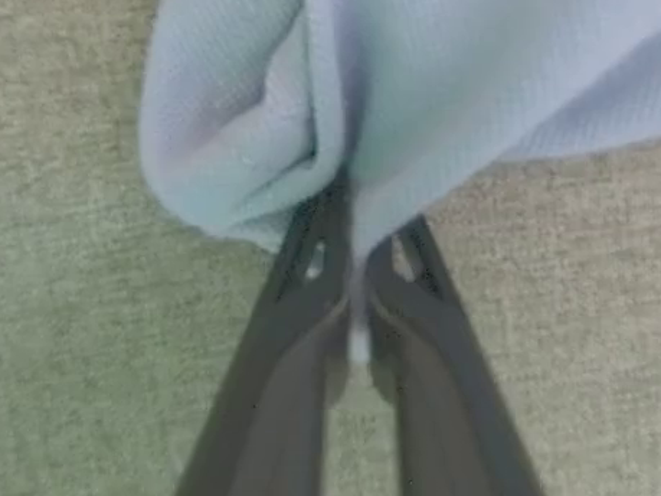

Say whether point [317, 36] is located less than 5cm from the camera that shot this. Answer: no
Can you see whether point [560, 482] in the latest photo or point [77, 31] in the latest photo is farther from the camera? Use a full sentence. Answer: Comparing point [560, 482] in the latest photo with point [77, 31] in the latest photo, the object at greater depth is point [560, 482] in the latest photo.
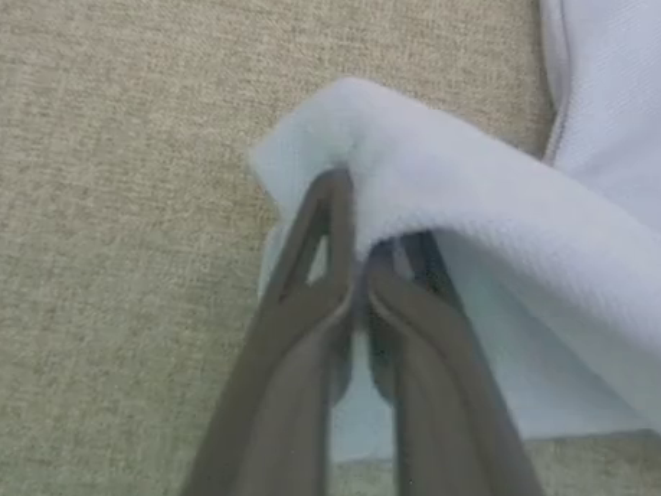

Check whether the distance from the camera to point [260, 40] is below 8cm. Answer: no
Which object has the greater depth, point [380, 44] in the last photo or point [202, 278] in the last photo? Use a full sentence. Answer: Looking at point [380, 44] in the last photo and point [202, 278] in the last photo, the one further back is point [380, 44] in the last photo.
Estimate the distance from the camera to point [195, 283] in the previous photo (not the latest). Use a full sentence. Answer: Point [195, 283] in the previous photo (not the latest) is at a depth of 9.8cm.
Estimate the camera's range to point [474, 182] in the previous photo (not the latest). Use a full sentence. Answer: Point [474, 182] in the previous photo (not the latest) appears at a camera distance of 9.9cm.
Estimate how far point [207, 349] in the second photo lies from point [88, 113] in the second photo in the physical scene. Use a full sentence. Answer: Between point [88, 113] in the second photo and point [207, 349] in the second photo, the distance is 5.2cm.
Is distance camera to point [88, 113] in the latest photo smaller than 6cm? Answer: no
